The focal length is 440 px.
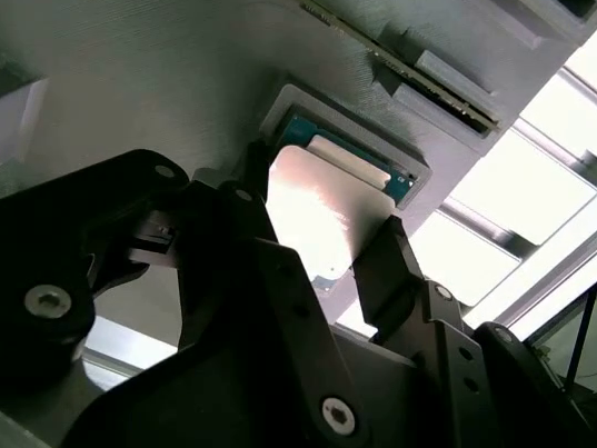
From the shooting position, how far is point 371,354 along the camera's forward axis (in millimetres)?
91

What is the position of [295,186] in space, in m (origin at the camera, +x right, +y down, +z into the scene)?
(-0.001, -0.012, 0.139)

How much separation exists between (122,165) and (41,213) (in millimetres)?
27

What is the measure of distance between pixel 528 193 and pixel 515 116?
0.124 ft

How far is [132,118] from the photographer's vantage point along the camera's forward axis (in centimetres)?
14.7

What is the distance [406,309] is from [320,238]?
1.53 inches

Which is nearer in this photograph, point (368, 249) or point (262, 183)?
point (262, 183)

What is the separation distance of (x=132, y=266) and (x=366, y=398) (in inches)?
2.54

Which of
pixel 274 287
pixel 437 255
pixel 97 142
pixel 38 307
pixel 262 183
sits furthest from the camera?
pixel 437 255

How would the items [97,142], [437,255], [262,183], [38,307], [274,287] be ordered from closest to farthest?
[38,307], [274,287], [262,183], [97,142], [437,255]

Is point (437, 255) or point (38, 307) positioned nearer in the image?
point (38, 307)

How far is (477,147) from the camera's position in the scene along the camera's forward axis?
0.430 feet

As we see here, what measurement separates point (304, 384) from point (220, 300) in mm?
34

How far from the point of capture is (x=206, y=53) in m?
0.14

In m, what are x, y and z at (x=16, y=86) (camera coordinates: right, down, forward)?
(-0.087, -0.043, 0.132)

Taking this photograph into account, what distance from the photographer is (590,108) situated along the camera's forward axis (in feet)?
0.52

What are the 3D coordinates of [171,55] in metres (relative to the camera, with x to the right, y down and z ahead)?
(-0.040, -0.053, 0.137)

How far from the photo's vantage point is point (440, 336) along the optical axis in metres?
0.10

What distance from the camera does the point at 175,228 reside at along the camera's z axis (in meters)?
0.11

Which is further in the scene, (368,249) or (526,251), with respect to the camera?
(526,251)

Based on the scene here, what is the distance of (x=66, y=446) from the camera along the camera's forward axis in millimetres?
53

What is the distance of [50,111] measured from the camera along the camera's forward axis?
14.5 cm

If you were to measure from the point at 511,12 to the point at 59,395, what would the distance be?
14.4 centimetres
